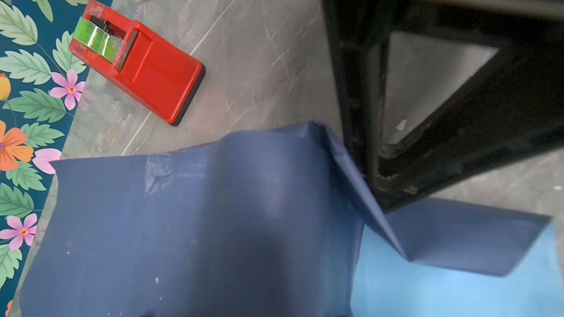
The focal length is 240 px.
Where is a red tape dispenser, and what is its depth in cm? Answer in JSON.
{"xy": [149, 69], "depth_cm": 20.0}
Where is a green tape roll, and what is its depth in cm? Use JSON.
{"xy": [104, 43], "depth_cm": 22.6}
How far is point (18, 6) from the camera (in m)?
0.361
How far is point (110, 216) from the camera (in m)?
0.134
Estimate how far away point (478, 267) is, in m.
0.098
